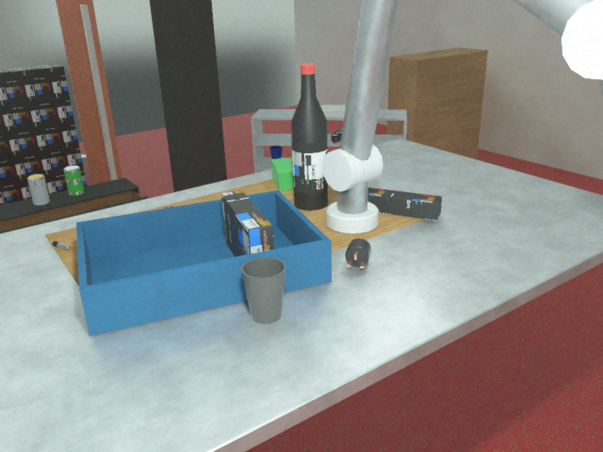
Which is closer: the spot at pixel (529, 449), the block @ (283, 173)? Return JSON. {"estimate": "block @ (283, 173)"}
How far away from the viewer does the cup @ (265, 289) sit (meters)? Return JSON. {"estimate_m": 0.789}
How far is the box @ (405, 203) from me, looking through this camera (meters)? Return JSON. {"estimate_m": 1.153}
